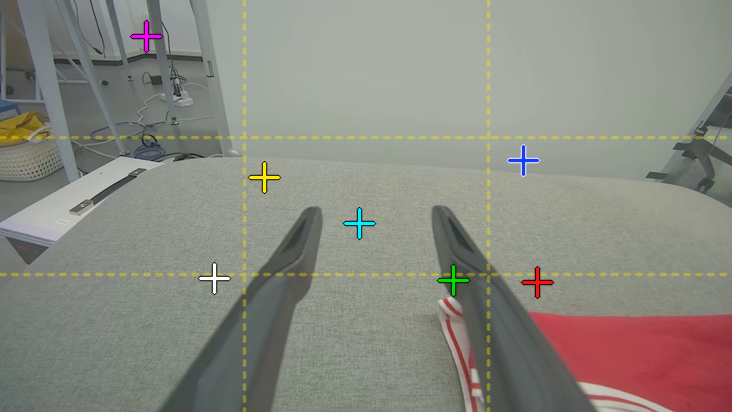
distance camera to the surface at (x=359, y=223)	328 millimetres
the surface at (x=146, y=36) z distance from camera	2480 millimetres
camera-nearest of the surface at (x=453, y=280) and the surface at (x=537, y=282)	the surface at (x=453, y=280)
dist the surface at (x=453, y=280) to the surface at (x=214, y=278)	245 millimetres
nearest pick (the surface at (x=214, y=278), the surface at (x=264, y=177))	the surface at (x=214, y=278)
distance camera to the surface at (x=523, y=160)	727 millimetres
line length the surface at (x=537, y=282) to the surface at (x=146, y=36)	3474 millimetres
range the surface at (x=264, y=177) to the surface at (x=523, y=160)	651 millimetres
